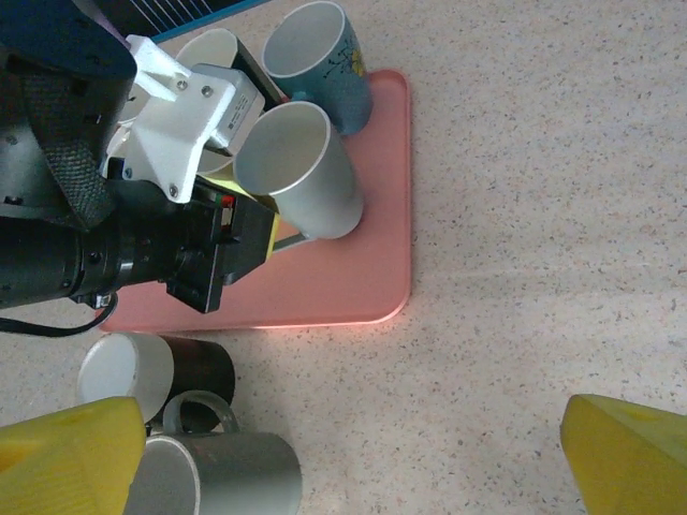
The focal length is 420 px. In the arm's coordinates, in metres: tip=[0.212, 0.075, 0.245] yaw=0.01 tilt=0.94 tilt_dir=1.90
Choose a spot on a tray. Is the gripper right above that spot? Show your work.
Tray: at (351, 279)
Where the gripper would land: (483, 436)
Offset right in the image ≈ -0.096 m
Offset up in the image ≈ 0.131 m
Image right, in the arm's axes = (cos(yaw), sin(yaw)) = (cos(0.01), sin(0.01)) = (1.000, 0.010)
Image up, in the arm's axes = (-sin(yaw), cos(yaw)) = (-0.010, 1.000)
Move = offset right × image right + offset up × image up = -0.096 × (1.000, 0.010) + 0.131 × (-0.010, 1.000) = (-0.097, 0.130) m
Goal = tip + move = (0.212, 0.075) + (-0.097, 0.130) = (0.115, 0.205) m
Length of the move = √((-0.097)² + 0.130²) = 0.162 m
Lined up (within 0.02 m)? 0.162 ≥ 0.02, so no
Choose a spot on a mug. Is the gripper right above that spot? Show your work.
Mug: at (325, 69)
Where the gripper would land: (483, 436)
Offset right in the image ≈ -0.075 m
Offset up in the image ≈ 0.279 m
Image right, in the arm's axes = (cos(yaw), sin(yaw)) = (cos(0.01), sin(0.01)) = (1.000, 0.010)
Image up, in the arm's axes = (-sin(yaw), cos(yaw)) = (-0.010, 1.000)
Move = offset right × image right + offset up × image up = -0.075 × (1.000, 0.010) + 0.279 × (-0.010, 1.000) = (-0.078, 0.278) m
Goal = tip + move = (0.212, 0.075) + (-0.078, 0.278) = (0.134, 0.353) m
Length of the move = √((-0.078)² + 0.278²) = 0.289 m
Lined up (within 0.02 m)? 0.289 ≥ 0.02, so no
